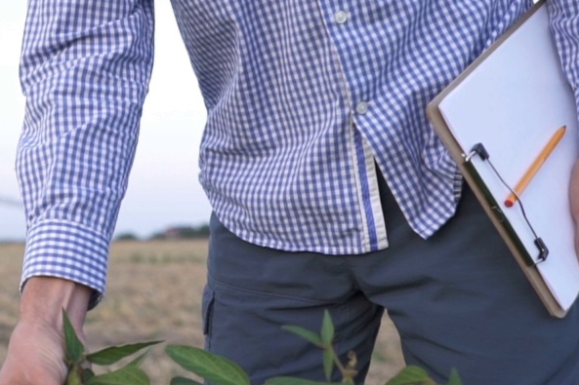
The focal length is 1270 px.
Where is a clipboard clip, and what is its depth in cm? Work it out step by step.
Location: (507, 213)
Endpoints: (472, 146), (540, 262)
Size in the image = √((540 - 472)² + (262 - 146)²) = 134 px
True size ≈ 14.2 cm
Depth = focal length · true size / size in the image = 1270 · 14.2 / 134 = 134.6 cm
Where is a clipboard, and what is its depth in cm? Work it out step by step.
Location: (516, 141)
Endpoints: (498, 39), (560, 316)
Size in the image = √((560 - 498)² + (316 - 39)²) = 284 px
True size ≈ 30.6 cm
Depth = focal length · true size / size in the image = 1270 · 30.6 / 284 = 136.8 cm
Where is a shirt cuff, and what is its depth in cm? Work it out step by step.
Location: (66, 254)
Endpoints: (25, 240), (106, 270)
Size in the image = √((106 - 25)² + (270 - 240)²) = 86 px
True size ≈ 8.4 cm
Depth = focal length · true size / size in the image = 1270 · 8.4 / 86 = 124.0 cm
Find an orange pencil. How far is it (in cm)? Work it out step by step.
Location: (535, 168)
Endpoints: (507, 206), (565, 126)
Size in the image = √((565 - 507)² + (206 - 126)²) = 99 px
True size ≈ 10.6 cm
Depth = focal length · true size / size in the image = 1270 · 10.6 / 99 = 136.0 cm
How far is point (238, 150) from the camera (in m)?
1.540
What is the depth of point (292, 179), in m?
1.448
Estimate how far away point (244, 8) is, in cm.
145.6
